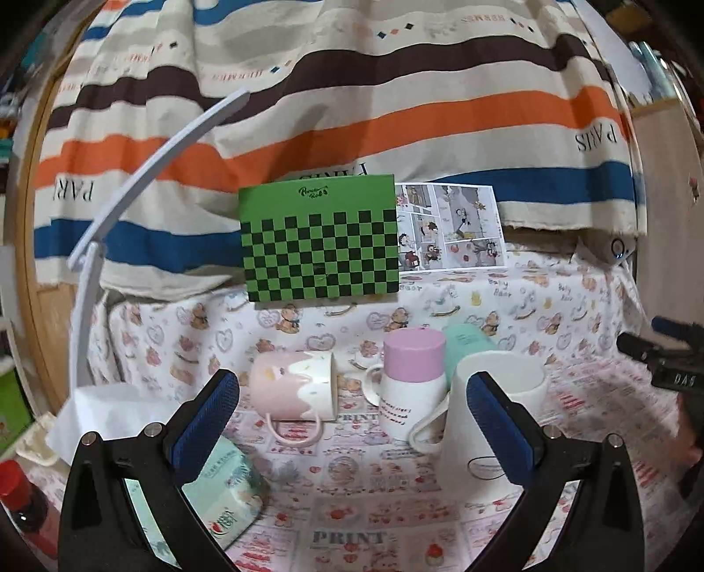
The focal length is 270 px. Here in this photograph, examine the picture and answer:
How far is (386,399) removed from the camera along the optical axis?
0.866 ft

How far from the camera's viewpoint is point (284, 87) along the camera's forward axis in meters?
0.292

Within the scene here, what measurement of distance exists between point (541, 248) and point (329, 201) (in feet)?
1.451

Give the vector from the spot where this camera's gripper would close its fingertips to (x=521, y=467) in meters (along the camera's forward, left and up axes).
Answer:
(-0.075, -0.051, -0.017)

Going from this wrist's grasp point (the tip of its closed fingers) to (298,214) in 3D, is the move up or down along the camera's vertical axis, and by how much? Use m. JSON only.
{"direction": "up", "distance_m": 0.121}

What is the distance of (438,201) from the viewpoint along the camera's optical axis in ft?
1.412

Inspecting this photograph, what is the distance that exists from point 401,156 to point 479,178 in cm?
15.9

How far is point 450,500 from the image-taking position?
0.165 m

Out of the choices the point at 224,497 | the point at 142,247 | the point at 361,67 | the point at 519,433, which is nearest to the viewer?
the point at 519,433

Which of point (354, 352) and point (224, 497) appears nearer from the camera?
point (224, 497)

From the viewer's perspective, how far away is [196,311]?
1.071 feet

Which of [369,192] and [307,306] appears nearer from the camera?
[369,192]

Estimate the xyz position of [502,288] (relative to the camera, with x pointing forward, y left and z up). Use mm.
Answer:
(326, -206, 7)

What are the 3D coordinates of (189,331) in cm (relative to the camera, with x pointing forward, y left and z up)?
(33.2, 22.7, -5.2)

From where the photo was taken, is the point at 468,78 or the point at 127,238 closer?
the point at 127,238

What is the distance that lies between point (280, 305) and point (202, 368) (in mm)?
161

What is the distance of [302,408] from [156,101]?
461 mm

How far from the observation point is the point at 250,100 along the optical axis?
1.018 ft

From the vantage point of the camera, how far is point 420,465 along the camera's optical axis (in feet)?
0.708

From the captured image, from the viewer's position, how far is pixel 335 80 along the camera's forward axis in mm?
301

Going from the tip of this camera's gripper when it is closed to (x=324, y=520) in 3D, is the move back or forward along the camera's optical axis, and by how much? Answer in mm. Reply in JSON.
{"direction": "forward", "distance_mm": 28}

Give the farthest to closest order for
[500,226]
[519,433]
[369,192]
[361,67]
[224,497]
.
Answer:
[500,226] > [361,67] > [369,192] > [224,497] > [519,433]

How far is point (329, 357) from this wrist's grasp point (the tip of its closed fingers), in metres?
0.166

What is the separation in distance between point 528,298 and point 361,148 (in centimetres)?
35.8

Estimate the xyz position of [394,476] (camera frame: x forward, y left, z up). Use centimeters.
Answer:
(20.5, -4.0, -16.7)

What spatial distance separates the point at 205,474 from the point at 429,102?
0.573 meters

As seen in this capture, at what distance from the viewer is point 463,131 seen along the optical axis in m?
0.400
